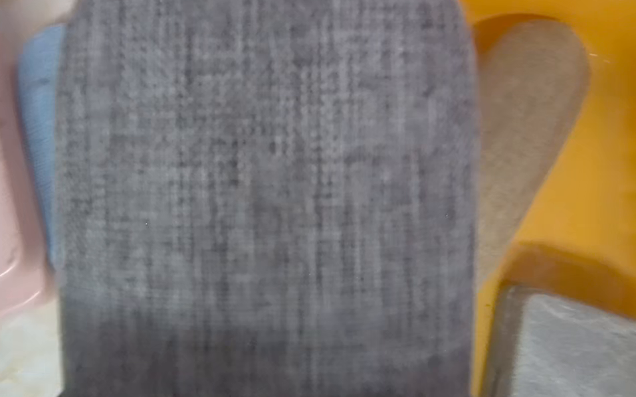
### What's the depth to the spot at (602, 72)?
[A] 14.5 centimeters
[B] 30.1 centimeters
B

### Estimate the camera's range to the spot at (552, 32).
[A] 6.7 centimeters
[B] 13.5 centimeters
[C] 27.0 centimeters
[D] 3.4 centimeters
C

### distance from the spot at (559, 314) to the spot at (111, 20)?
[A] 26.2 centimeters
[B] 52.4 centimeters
A

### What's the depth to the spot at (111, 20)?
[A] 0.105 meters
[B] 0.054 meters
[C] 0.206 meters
B

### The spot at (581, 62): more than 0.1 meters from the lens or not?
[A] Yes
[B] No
A

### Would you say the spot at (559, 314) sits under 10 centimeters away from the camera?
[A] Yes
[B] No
B

